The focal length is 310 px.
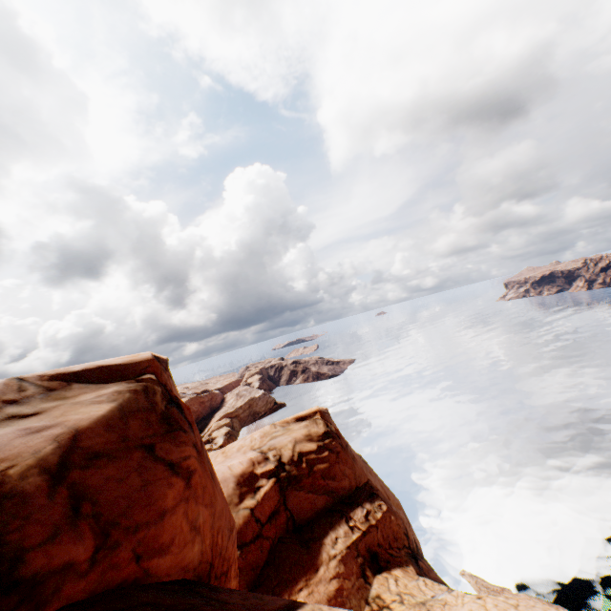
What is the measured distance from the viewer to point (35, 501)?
490 cm

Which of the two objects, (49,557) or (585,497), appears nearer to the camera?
(49,557)

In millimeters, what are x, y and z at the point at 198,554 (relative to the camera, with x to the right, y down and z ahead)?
(-2303, 5333, 6551)

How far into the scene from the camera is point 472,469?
143 feet

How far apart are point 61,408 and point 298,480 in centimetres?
1647

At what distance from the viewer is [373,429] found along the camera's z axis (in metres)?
65.3

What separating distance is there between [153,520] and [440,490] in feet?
152

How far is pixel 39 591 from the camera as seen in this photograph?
4.23 meters

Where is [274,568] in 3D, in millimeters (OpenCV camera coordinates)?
(-1527, 12948, 15039)

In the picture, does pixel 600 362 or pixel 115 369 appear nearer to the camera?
pixel 115 369

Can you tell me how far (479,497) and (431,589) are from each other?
30.1 metres

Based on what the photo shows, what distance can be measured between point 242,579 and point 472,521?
32.7m

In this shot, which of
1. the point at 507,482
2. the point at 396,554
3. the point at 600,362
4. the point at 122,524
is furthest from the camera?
the point at 600,362

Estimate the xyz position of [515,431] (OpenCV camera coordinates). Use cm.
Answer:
(3428, 2053, 4997)

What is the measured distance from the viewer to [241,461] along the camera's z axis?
20.0 metres

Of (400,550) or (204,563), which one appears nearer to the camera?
(204,563)

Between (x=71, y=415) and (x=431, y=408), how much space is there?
7213 cm

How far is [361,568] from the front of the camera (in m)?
16.1

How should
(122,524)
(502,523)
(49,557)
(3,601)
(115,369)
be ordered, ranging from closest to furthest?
(3,601) < (49,557) < (122,524) < (115,369) < (502,523)

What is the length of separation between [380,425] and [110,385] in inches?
2614

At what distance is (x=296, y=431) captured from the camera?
24.3 m

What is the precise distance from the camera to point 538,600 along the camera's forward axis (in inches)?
984

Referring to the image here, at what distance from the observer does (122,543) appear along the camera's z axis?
5.27 meters
